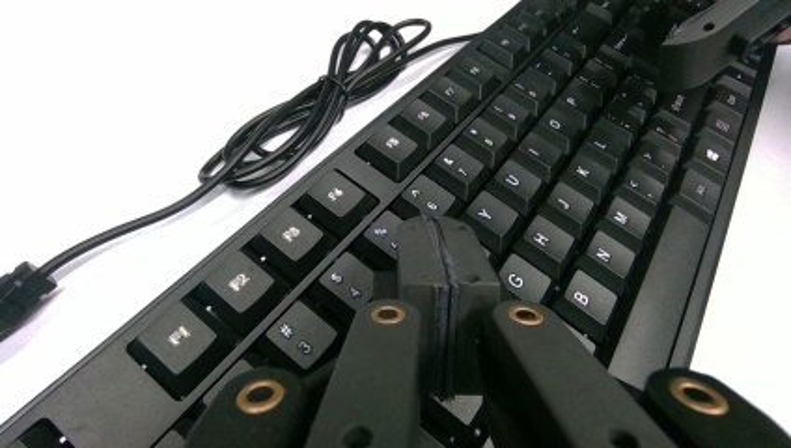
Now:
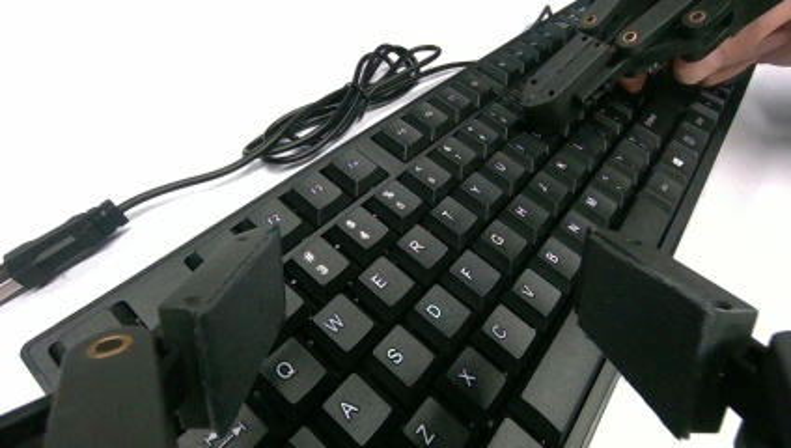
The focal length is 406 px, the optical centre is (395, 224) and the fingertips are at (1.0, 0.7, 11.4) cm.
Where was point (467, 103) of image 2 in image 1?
[468, 97]
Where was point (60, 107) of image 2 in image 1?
out of view
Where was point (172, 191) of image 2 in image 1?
[112, 239]
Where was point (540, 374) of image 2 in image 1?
out of view
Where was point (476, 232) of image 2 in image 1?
[492, 270]
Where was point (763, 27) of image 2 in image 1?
out of view
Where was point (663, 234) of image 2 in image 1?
[702, 251]
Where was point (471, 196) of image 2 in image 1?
[480, 224]
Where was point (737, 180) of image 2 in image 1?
[776, 166]
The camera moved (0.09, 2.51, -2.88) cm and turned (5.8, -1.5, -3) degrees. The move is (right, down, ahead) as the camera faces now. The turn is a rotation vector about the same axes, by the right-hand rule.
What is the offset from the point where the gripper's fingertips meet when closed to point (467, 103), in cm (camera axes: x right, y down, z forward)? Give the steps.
Same point in image 1: (468, 97)
Lens distortion: small
With the camera's turn undone = (468, 97) rotated by (-5.8, 1.5, 3) degrees = (482, 144)
Shift in y = 144 − 103 = 41 px
Pixels from centre = 144 − 224 = -80 px
Depth = (focal length × move down − pixels from centre × move ahead) ÷ shift = (406 × 2.51 − (-80) × (-2.88)) ÷ 41 = (1019.06 − 230.4) ÷ 41 = 788.66 ÷ 41 = 19.2 cm
Right of the camera = (x − centre x) × depth ÷ focal length = (467 − 395) × 19.2 ÷ 406 = 3.4 cm
Down from the camera = (y − centre y) × depth ÷ focal length = (103 − 224) × 19.2 ÷ 406 = -5.7 cm
From the fingertips = (right, down, depth) − fingertips = (3.4, -5.7, 19.2) − (1.0, 0.7, 11.4) = (2.4, -6.4, 7.8) cm
Would closing now pinch that exact spot? no
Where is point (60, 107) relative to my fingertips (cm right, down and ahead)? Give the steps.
Same point in image 1: out of view, so can't triangulate
Estimated depth ≈ 18.0 cm
Right of the camera = (x − centre x) × depth ÷ focal length = (60 − 395) × 18.0 ÷ 406 = -14.9 cm
Down from the camera = (y − centre y) × depth ÷ focal length = (107 − 224) × 18.0 ÷ 406 = -5.2 cm
From the fingertips = (right, down, depth) − fingertips = (-14.9, -5.2, 18.0) − (1.0, 0.7, 11.4) = (-15.9, -5.9, 6.6) cm
Would closing now pinch that exact spot? no
